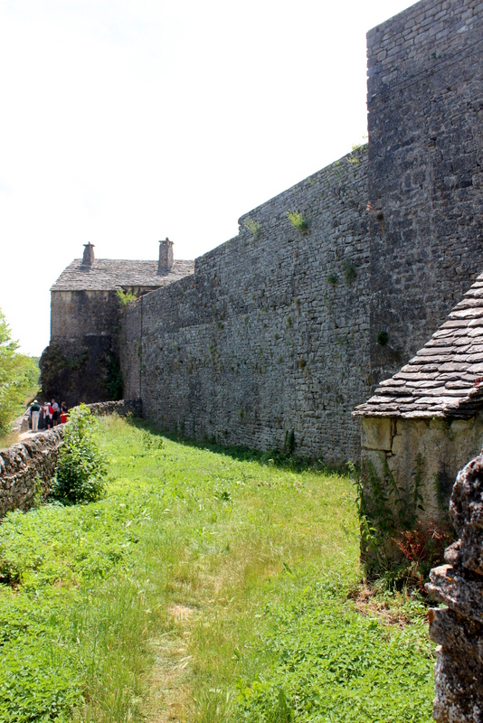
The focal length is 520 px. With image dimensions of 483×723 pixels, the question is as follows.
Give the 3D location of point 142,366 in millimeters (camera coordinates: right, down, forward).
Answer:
(-4928, 248, 25797)

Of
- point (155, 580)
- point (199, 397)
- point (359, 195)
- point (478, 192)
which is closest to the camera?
point (155, 580)

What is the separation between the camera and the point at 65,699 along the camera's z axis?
3.49 meters

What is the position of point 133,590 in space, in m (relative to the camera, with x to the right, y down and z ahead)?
(-1.07, 2.27, 5.12)

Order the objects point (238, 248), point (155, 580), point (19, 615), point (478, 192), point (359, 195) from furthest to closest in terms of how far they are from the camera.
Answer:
point (238, 248), point (359, 195), point (478, 192), point (155, 580), point (19, 615)

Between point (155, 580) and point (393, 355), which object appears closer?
point (155, 580)

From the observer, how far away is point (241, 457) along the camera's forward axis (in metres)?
13.8

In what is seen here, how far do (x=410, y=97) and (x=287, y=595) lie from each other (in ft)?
24.7

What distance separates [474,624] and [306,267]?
1121 centimetres

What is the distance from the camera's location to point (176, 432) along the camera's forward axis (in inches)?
818

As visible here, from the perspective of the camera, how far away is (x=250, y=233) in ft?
50.3

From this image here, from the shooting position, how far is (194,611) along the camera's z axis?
5.08m

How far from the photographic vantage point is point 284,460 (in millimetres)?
12547

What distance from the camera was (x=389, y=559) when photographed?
4691 millimetres

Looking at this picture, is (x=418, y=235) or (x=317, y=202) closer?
(x=418, y=235)

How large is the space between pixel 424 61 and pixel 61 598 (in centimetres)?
875

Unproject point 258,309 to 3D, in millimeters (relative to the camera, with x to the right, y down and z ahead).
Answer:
(480, -1491, 14867)

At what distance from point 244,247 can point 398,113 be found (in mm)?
7733

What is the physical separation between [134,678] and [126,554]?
242 cm

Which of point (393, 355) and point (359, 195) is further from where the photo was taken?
point (359, 195)

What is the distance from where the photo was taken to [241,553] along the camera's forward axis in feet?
20.1

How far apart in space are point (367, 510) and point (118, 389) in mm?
28244

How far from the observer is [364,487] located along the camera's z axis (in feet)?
16.6
